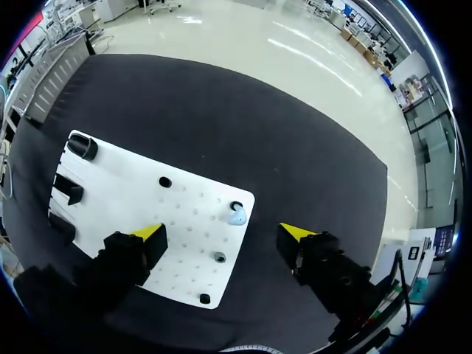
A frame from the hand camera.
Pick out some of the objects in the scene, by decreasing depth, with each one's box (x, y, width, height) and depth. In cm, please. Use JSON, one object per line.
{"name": "black round knob", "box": [159, 176, 13, 12], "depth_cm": 15.5}
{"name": "white perforated board", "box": [49, 131, 205, 178], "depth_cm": 15.3}
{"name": "light blue plastic object", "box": [228, 203, 19, 23], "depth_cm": 13.7}
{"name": "black round knob", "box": [200, 294, 10, 11], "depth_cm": 13.5}

